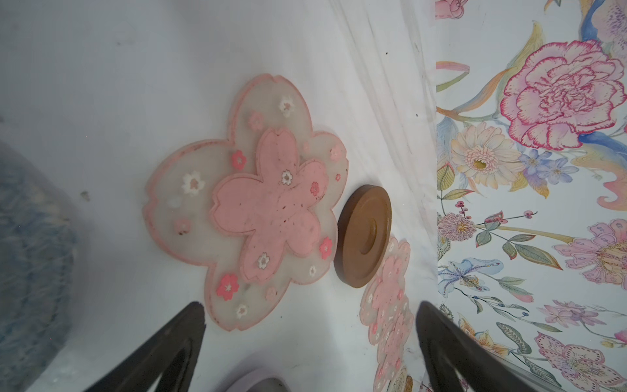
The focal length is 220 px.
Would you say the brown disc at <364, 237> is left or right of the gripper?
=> Right
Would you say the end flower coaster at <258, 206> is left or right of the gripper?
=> Left
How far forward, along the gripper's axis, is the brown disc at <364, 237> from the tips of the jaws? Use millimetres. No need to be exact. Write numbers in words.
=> One hundred thirty-seven millimetres
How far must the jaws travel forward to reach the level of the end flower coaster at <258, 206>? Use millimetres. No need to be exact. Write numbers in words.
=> Sixty-four millimetres
